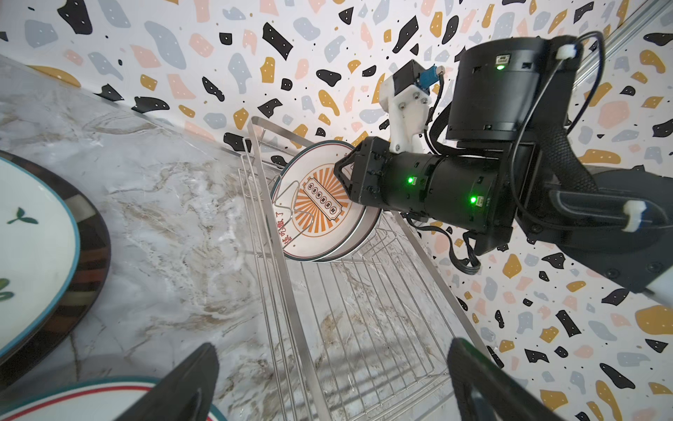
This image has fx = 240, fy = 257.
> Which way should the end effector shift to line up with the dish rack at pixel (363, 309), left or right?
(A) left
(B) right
B
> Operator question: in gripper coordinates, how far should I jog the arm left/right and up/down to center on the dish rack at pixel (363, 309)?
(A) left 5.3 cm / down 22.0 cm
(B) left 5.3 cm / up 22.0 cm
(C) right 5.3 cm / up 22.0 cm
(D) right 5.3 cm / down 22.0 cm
D
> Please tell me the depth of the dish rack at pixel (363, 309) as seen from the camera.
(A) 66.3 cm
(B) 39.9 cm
B
